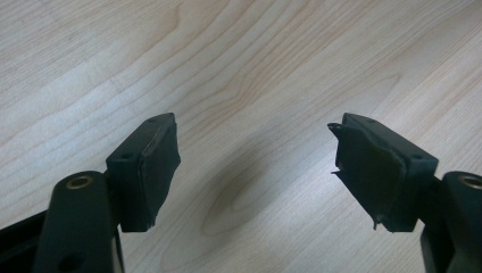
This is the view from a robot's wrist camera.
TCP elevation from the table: 0.05 metres.
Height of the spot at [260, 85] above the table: 0.00 metres.
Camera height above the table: 0.15 metres.
